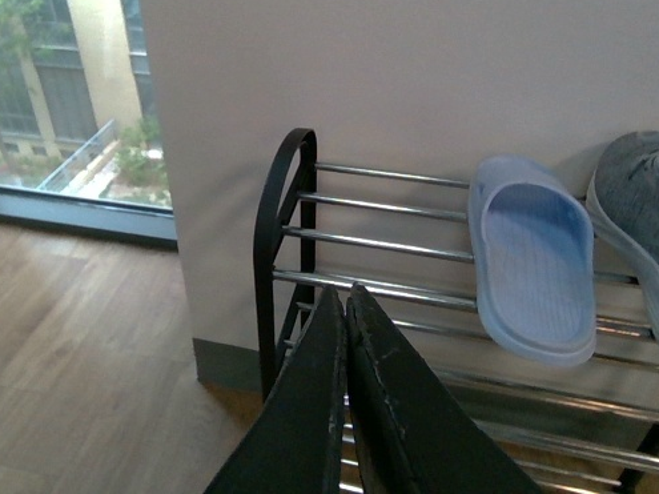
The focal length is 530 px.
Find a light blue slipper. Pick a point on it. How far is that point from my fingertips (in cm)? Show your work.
Where the fingertips would meet: pixel (342, 299), depth: about 10.0 cm
Light blue slipper: pixel (530, 228), depth: about 45.0 cm
Ahead = object depth - fingertip depth = 45.0 - 10.0 = 35.0 cm
Right of the fingertips: about 18.8 cm
Down from the fingertips: about 1.8 cm
Straight-line distance = sqrt(ahead^2 + right^2 + down^2) = sqrt(35.0^2 + 18.8^2 + 1.8^2) = 39.8 cm
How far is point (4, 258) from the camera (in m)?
1.193
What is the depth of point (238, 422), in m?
0.859
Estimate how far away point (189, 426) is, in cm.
85.3
